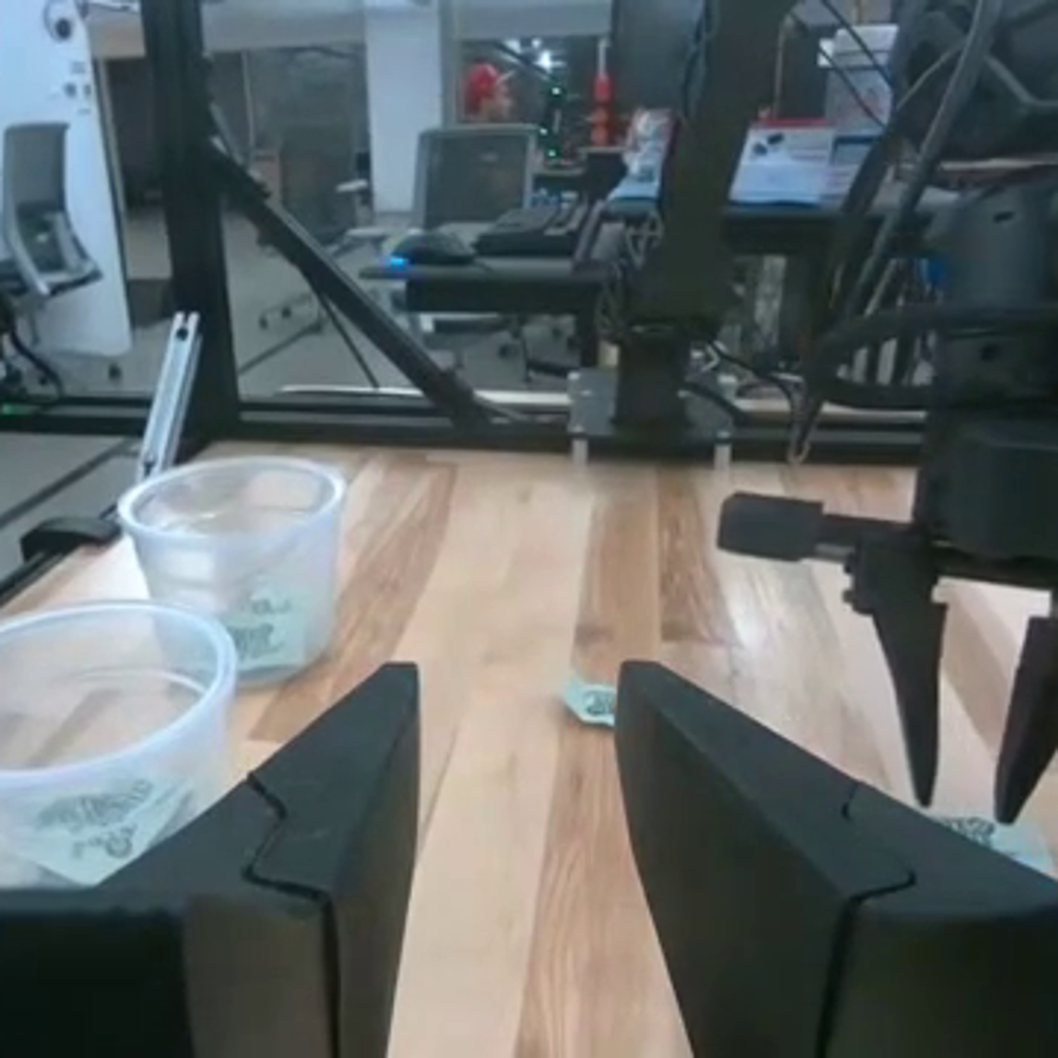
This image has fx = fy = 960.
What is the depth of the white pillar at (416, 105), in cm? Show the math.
True size: about 30.8 cm
Endpoints: (368, 105), (445, 105)
Apparent size = 445 - 368 = 77 px
Depth = focal length * true size / apparent size = 960 * 30.8 / 77 = 384.0 cm
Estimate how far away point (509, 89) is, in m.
3.597
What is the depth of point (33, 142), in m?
3.513
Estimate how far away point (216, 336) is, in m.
0.775
